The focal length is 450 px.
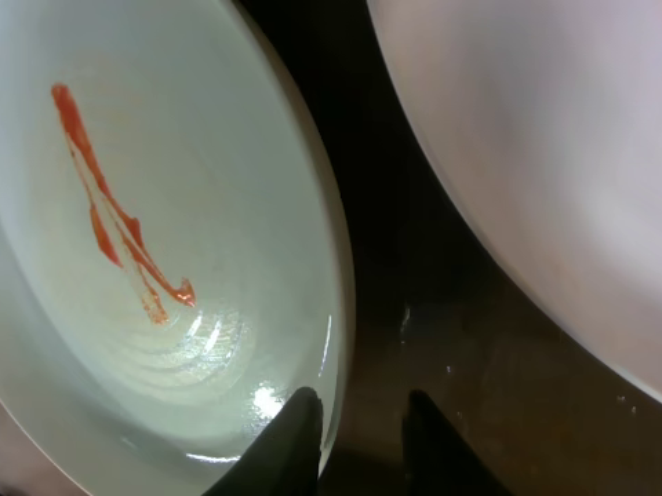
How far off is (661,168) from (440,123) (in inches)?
1.53

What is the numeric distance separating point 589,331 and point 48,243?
0.179 meters

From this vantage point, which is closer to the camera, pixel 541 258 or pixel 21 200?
pixel 541 258

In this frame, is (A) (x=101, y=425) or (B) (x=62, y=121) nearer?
(B) (x=62, y=121)

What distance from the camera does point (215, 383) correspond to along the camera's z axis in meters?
0.148

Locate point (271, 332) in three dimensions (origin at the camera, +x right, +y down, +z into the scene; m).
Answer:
(-0.017, 0.024, 0.128)

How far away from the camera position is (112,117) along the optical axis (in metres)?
0.129

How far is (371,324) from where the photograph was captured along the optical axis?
12.2 cm

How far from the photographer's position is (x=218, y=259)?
0.128 meters

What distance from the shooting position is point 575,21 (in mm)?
70

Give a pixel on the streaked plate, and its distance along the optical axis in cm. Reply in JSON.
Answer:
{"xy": [128, 236], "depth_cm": 14.5}

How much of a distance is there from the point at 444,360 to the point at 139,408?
123 millimetres

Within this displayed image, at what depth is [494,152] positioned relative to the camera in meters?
0.076

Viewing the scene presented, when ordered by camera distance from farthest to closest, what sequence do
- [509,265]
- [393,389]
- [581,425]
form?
[393,389] > [581,425] > [509,265]

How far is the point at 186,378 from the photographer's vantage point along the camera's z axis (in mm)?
154

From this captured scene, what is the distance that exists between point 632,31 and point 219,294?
0.374 feet

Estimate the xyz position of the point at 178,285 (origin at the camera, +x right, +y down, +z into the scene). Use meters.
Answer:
(-0.047, 0.012, 0.141)

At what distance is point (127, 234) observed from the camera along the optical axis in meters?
0.145
